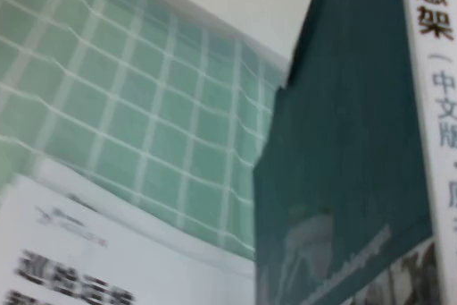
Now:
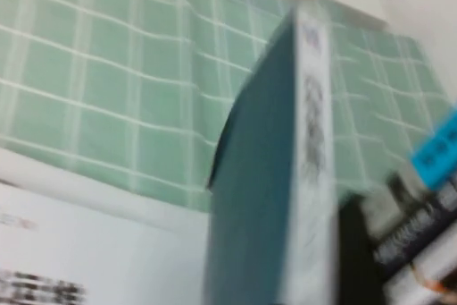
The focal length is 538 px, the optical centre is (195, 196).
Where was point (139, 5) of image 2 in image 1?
[202, 83]
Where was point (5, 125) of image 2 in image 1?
[93, 164]
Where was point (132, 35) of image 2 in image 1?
[194, 107]
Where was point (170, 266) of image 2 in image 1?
[199, 293]
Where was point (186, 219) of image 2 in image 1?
[216, 259]
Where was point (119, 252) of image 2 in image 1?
[163, 275]
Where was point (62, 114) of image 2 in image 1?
[134, 162]
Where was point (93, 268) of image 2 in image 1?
[143, 284]
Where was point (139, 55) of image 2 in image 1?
[197, 123]
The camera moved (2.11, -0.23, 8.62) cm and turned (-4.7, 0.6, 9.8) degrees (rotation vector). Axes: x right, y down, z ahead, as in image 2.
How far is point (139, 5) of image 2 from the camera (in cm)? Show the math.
Match in image 1: (202, 83)
Lens distortion: small
Corrected for the turn = (202, 83) rotated by (4.7, -0.6, -9.8) degrees = (173, 37)
Shift in x = 173 − 139 = 34 px
Pixels from centre = 173 − 195 = -22 px
Depth = (focal length × move right − pixels from centre × move ahead) ÷ shift = (538 × 2.11 − (-22) × 8.62) ÷ 34 = (1135.18 − (-189.64)) ÷ 34 = 1324.82 ÷ 34 = 39.0 cm
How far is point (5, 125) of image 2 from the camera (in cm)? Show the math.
Match in image 1: (93, 164)
Lens distortion: small
Corrected for the turn = (93, 164) rotated by (4.7, -0.6, -9.8) degrees = (79, 138)
Shift in x = 79 − 5 = 74 px
Pixels from centre = 79 − 195 = -116 px
Depth = (focal length × move right − pixels from centre × move ahead) ÷ shift = (538 × 2.11 − (-116) × 8.62) ÷ 74 = (1135.18 − (-999.92)) ÷ 74 = 2135.1 ÷ 74 = 28.9 cm
